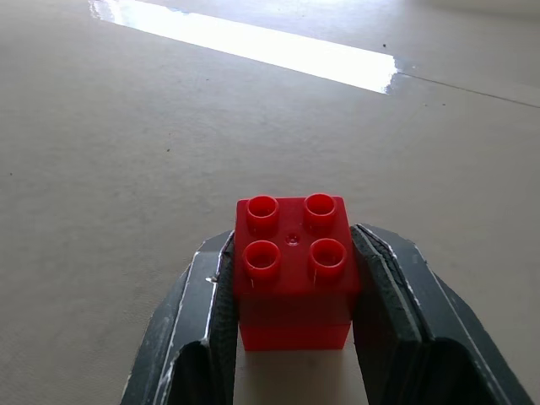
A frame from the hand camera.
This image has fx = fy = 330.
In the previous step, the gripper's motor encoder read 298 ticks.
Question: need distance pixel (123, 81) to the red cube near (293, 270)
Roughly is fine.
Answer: approximately 21 centimeters

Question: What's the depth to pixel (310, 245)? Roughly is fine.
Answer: approximately 8 centimeters

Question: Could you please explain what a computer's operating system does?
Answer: An operating system manages the computer's hardware and lets other programs run on it.

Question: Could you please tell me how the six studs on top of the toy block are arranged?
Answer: The block actually has four studs on top, arranged two by two.

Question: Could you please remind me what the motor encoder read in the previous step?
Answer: 298 ticks

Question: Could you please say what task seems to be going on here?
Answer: The gripper seems to be picking up or holding a studded toy block between its fingers.

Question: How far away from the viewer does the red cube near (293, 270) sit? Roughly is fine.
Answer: approximately 8 centimeters

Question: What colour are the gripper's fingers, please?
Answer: Black or dark grey

